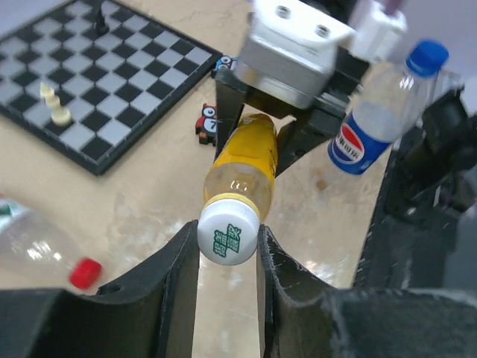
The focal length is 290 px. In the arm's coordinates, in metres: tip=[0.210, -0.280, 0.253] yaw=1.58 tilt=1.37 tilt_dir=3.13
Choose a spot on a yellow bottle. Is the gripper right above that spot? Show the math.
Yellow bottle: pixel (239, 183)
Where the gripper would land: (227, 229)
Gap right in the picture ≈ 0.005 m
Gap up in the picture ≈ 0.027 m
Picture right, in the arm's axes = (cos(yaw), sin(yaw)) = (cos(1.58), sin(1.58)) = (-0.009, 1.000)
Picture up, in the arm's axes = (-sin(yaw), cos(yaw)) = (-1.000, -0.009)
Move = gap right × picture right + gap up × picture up = 0.005 × (-0.009, 1.000) + 0.027 × (-1.000, -0.009) = (-0.027, 0.005) m
Target = tip + move = (0.210, -0.280) + (-0.027, 0.005) = (0.183, -0.275) m
Distance to move = √((-0.027)² + 0.005²) = 0.027 m
Lined up (within 0.02 m)? 0.027 ≥ 0.02, so no
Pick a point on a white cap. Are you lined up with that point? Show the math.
White cap: pixel (229, 224)
Where the gripper would land: (227, 229)
Gap right in the picture ≈ 0.000 m
Gap up in the picture ≈ -0.001 m
Picture right, in the arm's axes = (cos(yaw), sin(yaw)) = (cos(1.58), sin(1.58)) = (-0.009, 1.000)
Picture up, in the arm's axes = (-sin(yaw), cos(yaw)) = (-1.000, -0.009)
Move = gap right × picture right + gap up × picture up = 0.000 × (-0.009, 1.000) + (-0.001) × (-1.000, -0.009) = (0.001, 0.000) m
Target = tip + move = (0.210, -0.280) + (0.001, 0.000) = (0.211, -0.280) m
Distance to move = √(0.001² + 0.000²) = 0.001 m
Lined up (within 0.02 m)? 0.001 < 0.02, so yes
